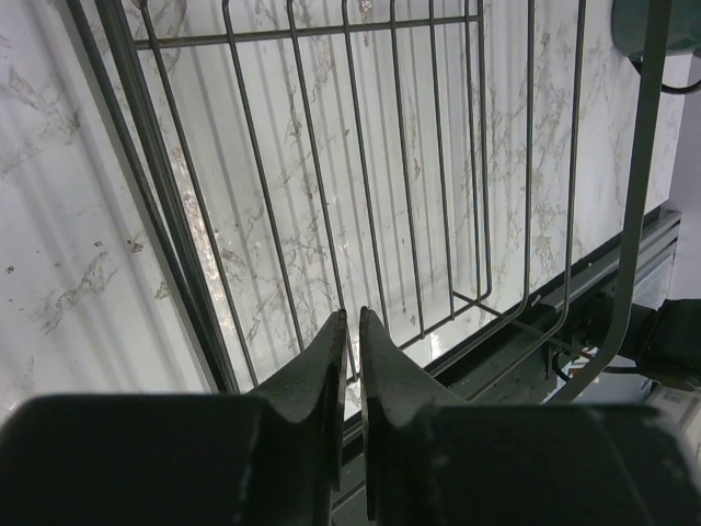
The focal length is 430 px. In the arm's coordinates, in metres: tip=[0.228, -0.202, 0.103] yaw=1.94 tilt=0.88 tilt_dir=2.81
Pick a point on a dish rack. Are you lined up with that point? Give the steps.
Dish rack: pixel (171, 216)
Going straight down, the gripper lands at: (239, 264)
Error right in the image ~ -0.032 m
Error up in the image ~ 0.029 m
Image right, in the arm's axes = (cos(yaw), sin(yaw)) = (cos(1.94), sin(1.94)) = (-0.361, 0.933)
Image up, in the arm's axes = (-sin(yaw), cos(yaw)) = (-0.933, -0.361)
Move = error right * image right + error up * image up = -0.032 * (-0.361, 0.933) + 0.029 * (-0.933, -0.361) = (-0.016, -0.040) m
New position = tip + move = (0.228, -0.202) + (-0.016, -0.040) = (0.212, -0.242) m
Distance to move = sqrt((-0.016)**2 + (-0.040)**2) = 0.043 m
Lined up (within 0.02 m)? 0.043 >= 0.02, so no
